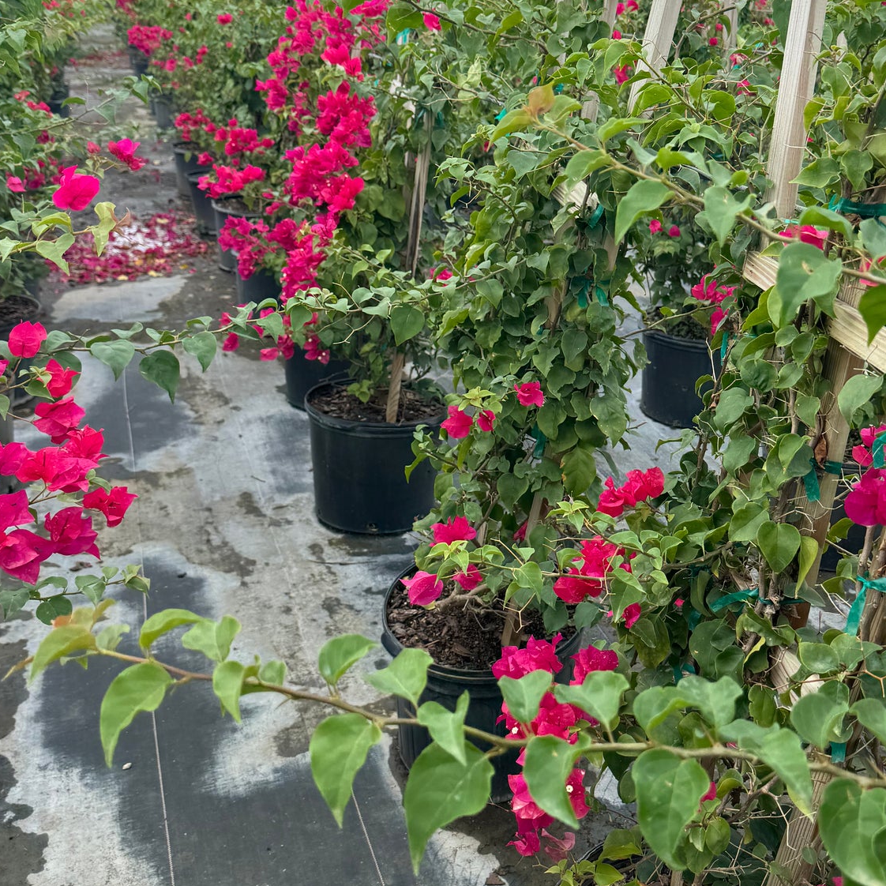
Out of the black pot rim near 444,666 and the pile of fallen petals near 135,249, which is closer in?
black pot rim
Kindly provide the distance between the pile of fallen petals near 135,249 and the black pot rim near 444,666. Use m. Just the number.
2.772
